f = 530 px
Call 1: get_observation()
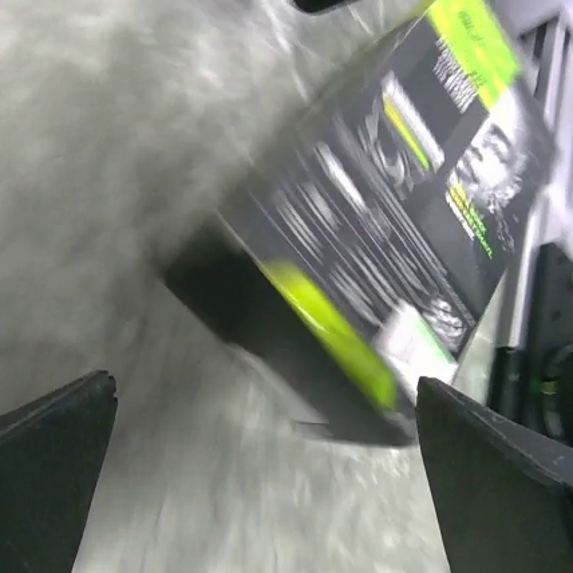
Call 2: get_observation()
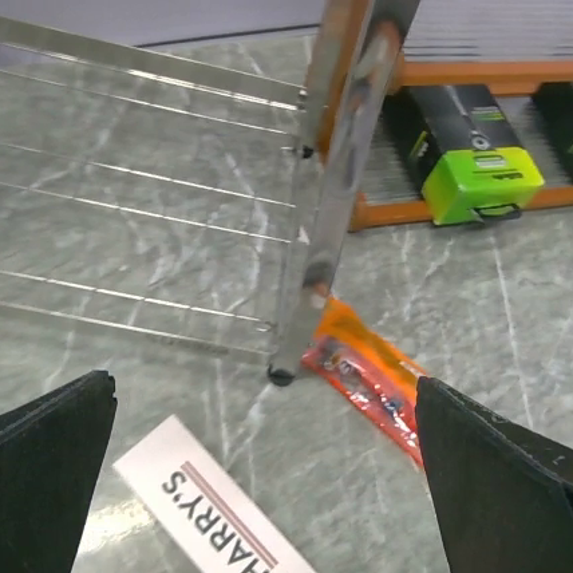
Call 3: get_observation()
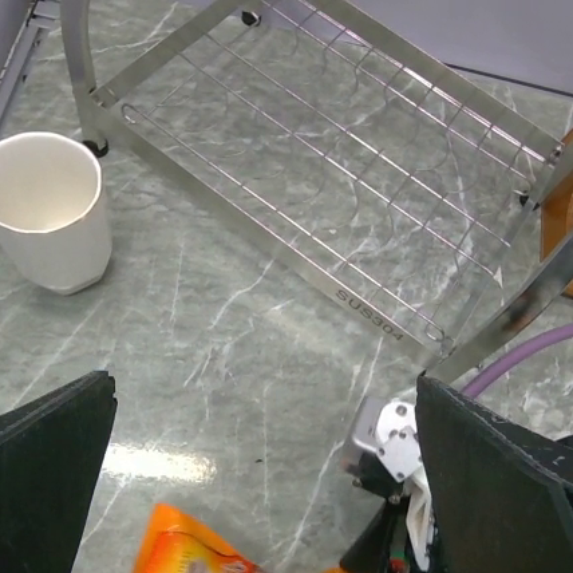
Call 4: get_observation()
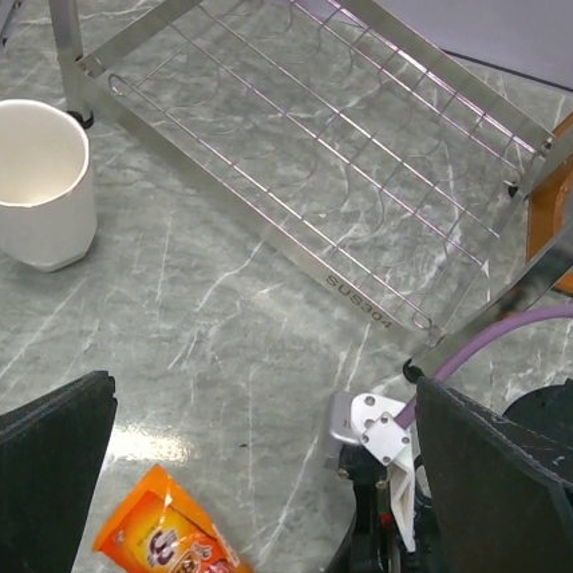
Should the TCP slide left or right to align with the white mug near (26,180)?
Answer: Left
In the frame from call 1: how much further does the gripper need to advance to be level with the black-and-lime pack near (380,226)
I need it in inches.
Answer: About 2.0 in
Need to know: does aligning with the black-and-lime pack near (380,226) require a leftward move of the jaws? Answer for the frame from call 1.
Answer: No
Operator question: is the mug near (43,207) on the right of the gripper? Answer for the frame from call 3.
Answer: No
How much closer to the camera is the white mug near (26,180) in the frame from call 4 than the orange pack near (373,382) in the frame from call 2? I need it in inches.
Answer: 2.8 in
